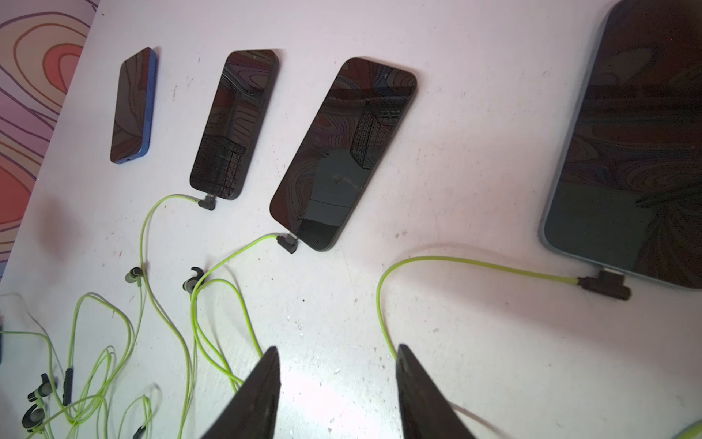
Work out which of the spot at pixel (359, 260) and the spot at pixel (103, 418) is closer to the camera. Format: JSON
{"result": "spot at pixel (359, 260)"}

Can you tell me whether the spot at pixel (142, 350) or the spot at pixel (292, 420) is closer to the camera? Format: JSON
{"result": "spot at pixel (292, 420)"}

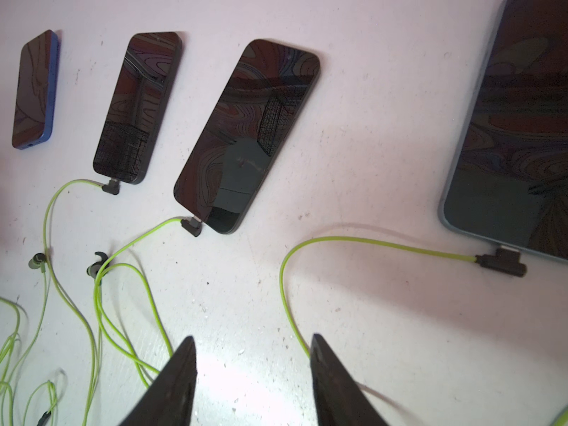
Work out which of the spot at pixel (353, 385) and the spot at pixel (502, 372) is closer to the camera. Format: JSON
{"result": "spot at pixel (353, 385)"}

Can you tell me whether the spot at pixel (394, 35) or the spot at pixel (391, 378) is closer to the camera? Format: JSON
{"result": "spot at pixel (391, 378)"}

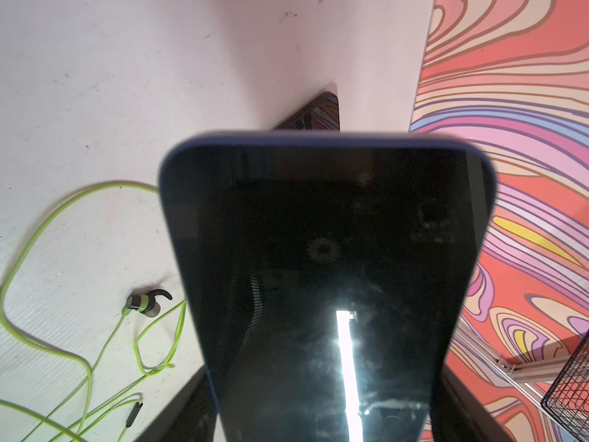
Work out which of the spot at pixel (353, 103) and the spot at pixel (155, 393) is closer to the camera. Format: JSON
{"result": "spot at pixel (353, 103)"}

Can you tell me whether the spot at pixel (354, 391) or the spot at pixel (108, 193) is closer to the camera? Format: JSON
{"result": "spot at pixel (354, 391)"}

